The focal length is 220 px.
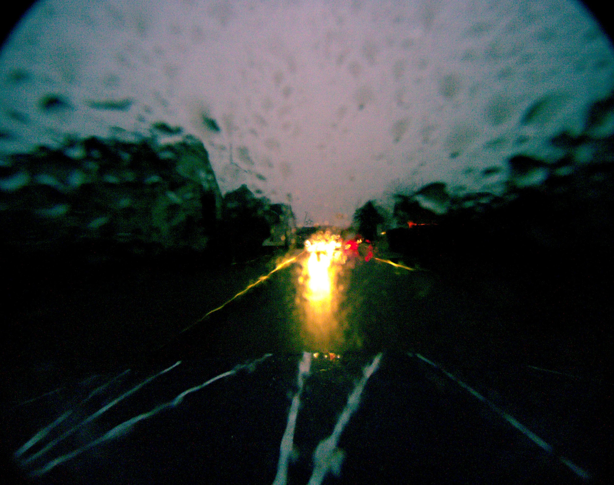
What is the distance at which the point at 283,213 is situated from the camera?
162 ft

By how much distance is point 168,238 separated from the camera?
1404 cm

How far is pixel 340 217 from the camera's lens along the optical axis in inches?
1713

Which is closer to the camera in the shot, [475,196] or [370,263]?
[370,263]

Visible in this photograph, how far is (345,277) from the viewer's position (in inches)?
401

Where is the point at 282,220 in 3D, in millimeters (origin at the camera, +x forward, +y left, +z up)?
(47107, 5494, 5277)

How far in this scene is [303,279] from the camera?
9974mm

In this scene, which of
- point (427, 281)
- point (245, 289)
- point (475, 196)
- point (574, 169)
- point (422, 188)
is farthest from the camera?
point (475, 196)

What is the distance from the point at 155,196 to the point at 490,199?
5019 cm

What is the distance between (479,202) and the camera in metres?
38.2

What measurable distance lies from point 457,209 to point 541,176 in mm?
29639

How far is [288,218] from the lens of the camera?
5113 centimetres

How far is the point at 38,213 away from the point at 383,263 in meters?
23.2

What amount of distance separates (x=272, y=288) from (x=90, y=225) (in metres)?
13.1

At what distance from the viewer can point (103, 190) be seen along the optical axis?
1251 centimetres

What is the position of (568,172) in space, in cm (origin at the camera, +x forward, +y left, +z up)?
(1120, -1351, 376)

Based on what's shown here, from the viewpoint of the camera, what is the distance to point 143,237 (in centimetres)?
1289

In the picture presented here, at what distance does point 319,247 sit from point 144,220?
69.0 ft

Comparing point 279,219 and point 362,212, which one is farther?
point 362,212

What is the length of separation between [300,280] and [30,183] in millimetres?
17954

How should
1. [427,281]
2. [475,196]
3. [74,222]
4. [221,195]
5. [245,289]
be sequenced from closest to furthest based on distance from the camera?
1. [245,289]
2. [427,281]
3. [74,222]
4. [221,195]
5. [475,196]

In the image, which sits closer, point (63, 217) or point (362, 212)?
point (63, 217)

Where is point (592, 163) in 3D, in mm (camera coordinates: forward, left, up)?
(10284, -13547, 3894)
